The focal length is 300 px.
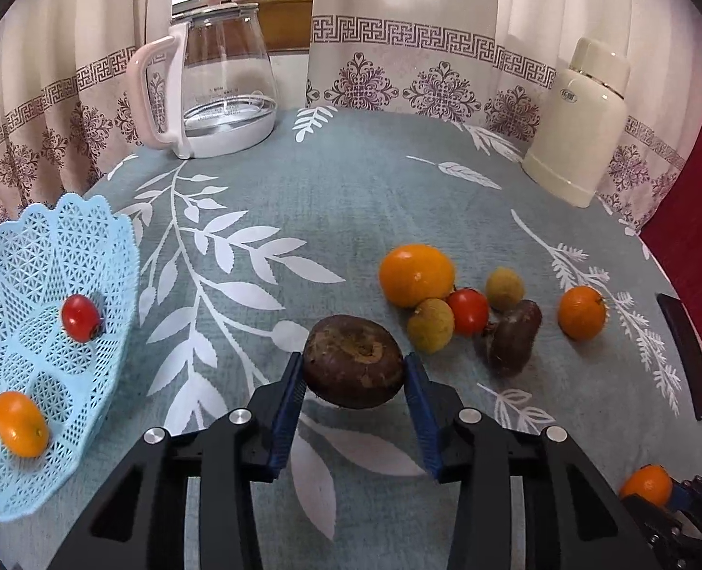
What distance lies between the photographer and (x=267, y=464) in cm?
6.3

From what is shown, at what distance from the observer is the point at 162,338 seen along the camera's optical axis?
0.145 meters

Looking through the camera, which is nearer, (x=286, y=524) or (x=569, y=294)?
(x=286, y=524)

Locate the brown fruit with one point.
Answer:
(354, 366)

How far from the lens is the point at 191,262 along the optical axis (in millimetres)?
184

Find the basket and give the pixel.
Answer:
[43,337]

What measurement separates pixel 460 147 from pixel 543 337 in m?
0.299

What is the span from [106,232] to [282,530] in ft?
0.639

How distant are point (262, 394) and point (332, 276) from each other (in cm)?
10.6

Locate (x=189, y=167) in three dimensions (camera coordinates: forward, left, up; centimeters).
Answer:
(27.9, 18.2, 13.3)

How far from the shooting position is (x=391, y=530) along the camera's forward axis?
0.306 ft

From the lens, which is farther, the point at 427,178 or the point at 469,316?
the point at 427,178

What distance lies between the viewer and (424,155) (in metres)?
0.319

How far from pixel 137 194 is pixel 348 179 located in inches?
8.49

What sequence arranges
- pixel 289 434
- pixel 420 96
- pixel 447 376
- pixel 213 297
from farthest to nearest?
1. pixel 420 96
2. pixel 213 297
3. pixel 447 376
4. pixel 289 434

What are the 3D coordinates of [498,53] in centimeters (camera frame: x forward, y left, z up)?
(36.5, -26.8, 42.4)

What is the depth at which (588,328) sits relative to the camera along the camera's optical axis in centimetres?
15.1

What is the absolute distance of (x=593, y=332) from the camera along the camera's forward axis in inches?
5.96

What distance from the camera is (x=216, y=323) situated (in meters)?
0.156
